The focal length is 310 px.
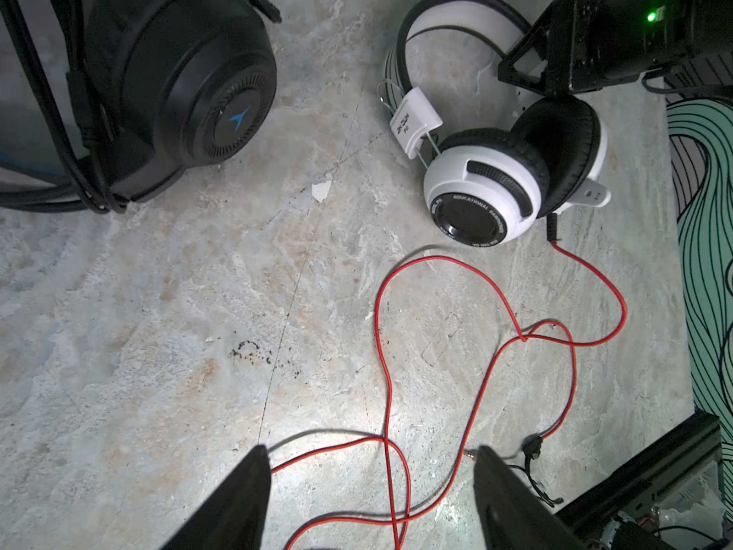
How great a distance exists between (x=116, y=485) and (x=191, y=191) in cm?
20.1

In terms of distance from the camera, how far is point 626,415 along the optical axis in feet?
1.399

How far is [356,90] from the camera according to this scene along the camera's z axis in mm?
283

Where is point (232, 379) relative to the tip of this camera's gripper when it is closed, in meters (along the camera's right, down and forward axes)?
(-0.106, 0.023, 0.149)

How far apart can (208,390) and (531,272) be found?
34.9 centimetres

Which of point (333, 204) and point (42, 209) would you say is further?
point (333, 204)

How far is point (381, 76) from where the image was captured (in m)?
0.292

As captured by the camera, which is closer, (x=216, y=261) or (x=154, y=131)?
(x=154, y=131)

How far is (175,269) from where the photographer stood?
22.9 cm

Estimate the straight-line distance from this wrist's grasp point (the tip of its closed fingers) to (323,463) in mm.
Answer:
205

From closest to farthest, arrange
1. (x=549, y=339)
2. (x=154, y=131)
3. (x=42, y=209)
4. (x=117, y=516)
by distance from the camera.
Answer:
(x=154, y=131) → (x=42, y=209) → (x=117, y=516) → (x=549, y=339)

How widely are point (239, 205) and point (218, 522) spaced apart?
21.4 cm

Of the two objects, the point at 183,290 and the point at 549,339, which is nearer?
the point at 183,290

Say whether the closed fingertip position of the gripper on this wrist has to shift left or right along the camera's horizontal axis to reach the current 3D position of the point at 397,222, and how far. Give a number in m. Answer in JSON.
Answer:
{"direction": "right", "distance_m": 0.030}

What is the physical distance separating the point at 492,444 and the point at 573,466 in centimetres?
14.4

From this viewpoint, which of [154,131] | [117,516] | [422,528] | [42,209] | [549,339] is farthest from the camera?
[549,339]

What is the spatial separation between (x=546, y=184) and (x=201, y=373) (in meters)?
0.296

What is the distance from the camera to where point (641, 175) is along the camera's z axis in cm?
44.2

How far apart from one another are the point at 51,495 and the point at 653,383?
0.685 m

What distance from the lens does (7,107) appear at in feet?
0.652

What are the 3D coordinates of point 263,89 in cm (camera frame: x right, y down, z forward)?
(-6.5, -10.9, 19.9)

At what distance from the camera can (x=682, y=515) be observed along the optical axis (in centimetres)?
46.1

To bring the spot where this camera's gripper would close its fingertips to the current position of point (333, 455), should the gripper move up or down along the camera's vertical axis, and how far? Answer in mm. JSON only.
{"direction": "down", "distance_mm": 97}

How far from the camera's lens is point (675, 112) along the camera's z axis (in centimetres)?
51.1

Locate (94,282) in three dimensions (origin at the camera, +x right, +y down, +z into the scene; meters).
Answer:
(-0.185, 0.005, 0.212)

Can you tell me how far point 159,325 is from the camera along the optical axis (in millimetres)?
225

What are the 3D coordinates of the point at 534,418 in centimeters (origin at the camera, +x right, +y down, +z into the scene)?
(20.1, 16.0, 36.1)
